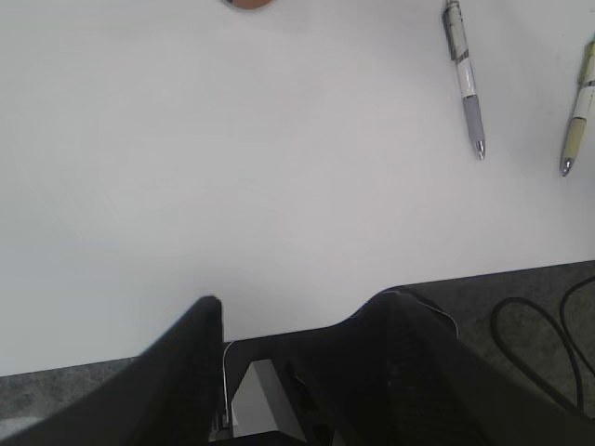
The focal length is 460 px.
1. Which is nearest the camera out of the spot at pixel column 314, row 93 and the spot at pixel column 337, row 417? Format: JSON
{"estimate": "spot at pixel column 314, row 93"}
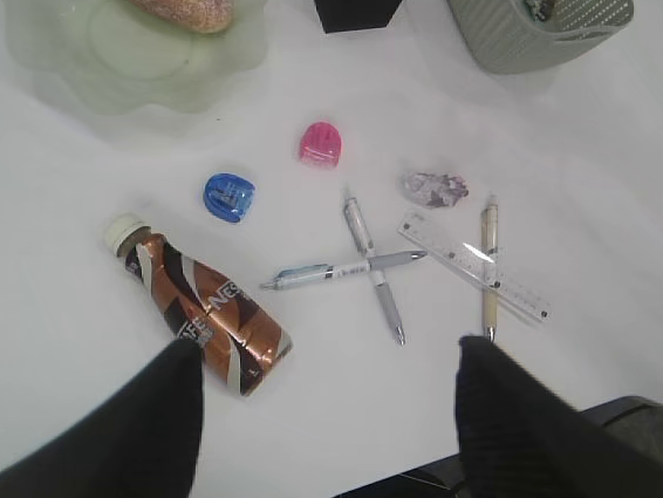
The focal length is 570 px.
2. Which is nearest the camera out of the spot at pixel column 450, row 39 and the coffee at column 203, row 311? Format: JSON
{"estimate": "coffee at column 203, row 311"}
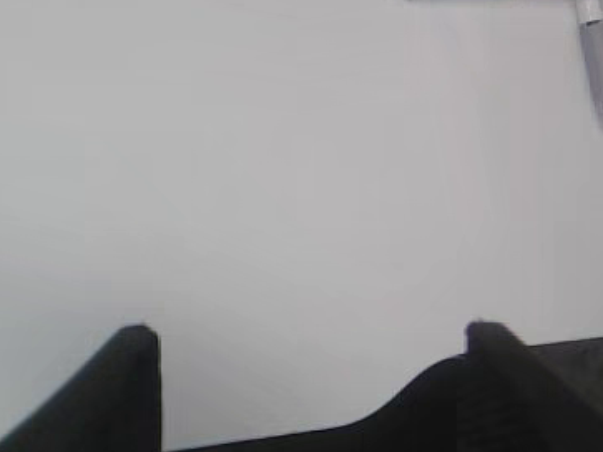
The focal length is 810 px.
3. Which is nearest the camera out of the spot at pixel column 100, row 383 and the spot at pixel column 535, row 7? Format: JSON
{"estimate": "spot at pixel column 100, row 383"}
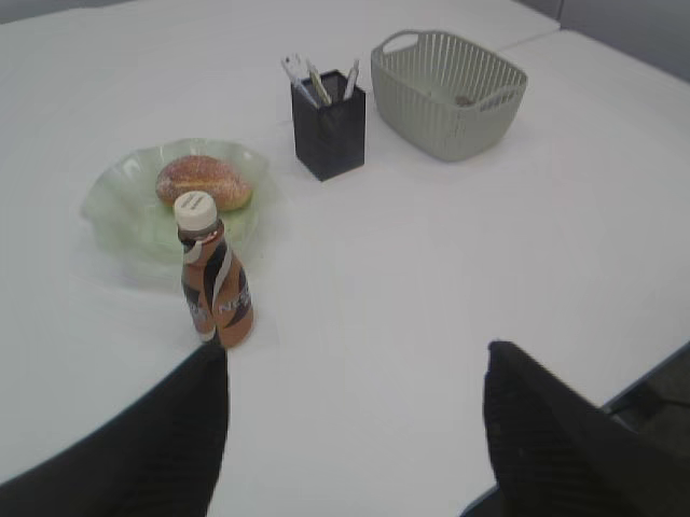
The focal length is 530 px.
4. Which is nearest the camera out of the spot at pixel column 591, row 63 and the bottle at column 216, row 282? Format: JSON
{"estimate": "bottle at column 216, row 282"}
